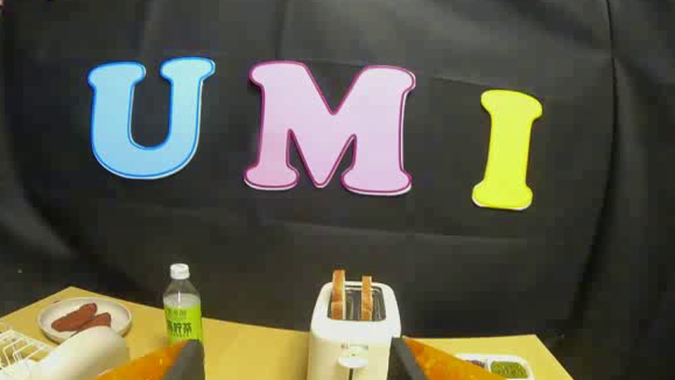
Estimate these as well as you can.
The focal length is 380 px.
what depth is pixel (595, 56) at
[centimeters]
79.0 centimeters or so.
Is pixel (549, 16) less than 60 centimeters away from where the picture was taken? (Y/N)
N
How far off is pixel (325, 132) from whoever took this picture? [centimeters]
Roughly 76.8 centimeters.
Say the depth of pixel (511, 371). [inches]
21.8 inches or so.
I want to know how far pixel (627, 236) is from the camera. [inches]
Approximately 29.6 inches.
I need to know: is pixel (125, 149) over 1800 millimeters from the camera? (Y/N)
N
